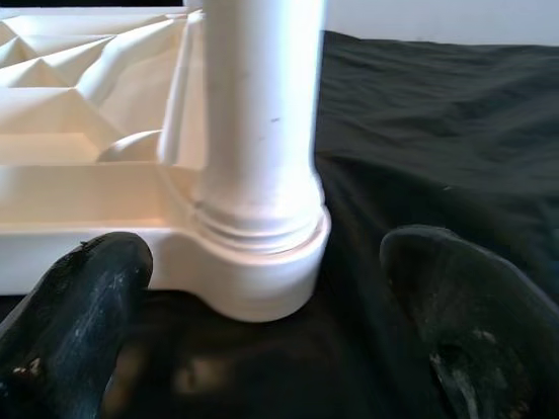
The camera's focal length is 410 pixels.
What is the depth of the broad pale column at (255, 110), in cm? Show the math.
True size: about 3.3 cm
Opposite edges: (208, 110), (314, 112)
Apparent size = sqrt((314 - 208)^2 + (112 - 110)^2) = 106 px
Depth = focal length * true size / apparent size = 410 * 3.3 / 106 = 12.8 cm
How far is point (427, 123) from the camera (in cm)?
34.9
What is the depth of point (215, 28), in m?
0.11
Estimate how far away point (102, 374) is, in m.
0.07
